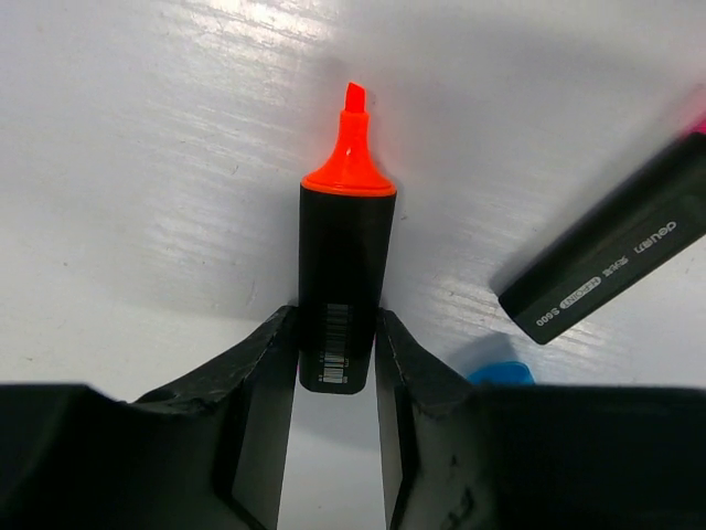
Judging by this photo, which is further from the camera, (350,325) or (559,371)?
(559,371)

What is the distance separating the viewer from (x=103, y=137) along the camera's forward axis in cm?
12.6

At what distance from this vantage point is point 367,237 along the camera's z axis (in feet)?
0.416

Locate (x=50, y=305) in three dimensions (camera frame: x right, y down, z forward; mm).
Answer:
(-106, 13, 149)

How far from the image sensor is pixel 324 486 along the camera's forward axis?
186mm

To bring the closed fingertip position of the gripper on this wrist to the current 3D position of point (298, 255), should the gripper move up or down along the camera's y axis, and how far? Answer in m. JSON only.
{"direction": "up", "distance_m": 0.021}

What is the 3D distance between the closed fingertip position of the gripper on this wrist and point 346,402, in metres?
0.039

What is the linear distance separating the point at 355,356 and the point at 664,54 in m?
0.125

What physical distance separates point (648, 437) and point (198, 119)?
0.417ft

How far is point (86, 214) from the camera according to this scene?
0.136 meters

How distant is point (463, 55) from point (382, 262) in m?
0.062

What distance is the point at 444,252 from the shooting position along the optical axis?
141 millimetres

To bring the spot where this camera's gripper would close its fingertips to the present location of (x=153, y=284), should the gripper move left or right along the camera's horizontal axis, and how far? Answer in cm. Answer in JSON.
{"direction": "left", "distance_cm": 6.1}

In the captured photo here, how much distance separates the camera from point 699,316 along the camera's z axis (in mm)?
151

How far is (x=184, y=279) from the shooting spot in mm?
145

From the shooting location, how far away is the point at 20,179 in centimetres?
13.1

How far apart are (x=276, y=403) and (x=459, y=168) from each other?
3.33 inches

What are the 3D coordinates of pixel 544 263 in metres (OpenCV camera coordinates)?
(0.061, -0.002, 0.139)

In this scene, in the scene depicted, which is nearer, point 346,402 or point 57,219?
point 57,219

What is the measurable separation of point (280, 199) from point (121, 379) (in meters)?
0.095

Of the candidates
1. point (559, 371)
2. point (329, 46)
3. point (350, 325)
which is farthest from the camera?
point (559, 371)

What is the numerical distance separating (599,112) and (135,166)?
138mm

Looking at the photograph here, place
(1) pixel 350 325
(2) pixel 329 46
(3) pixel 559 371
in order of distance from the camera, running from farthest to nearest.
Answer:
(3) pixel 559 371, (1) pixel 350 325, (2) pixel 329 46

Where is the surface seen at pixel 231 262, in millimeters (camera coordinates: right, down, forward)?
(-40, -2, 143)

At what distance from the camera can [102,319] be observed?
0.152 m

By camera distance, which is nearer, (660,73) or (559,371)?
(660,73)

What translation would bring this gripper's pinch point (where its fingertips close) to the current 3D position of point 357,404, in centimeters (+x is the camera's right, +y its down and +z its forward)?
(0.8, 3.6, 1.8)
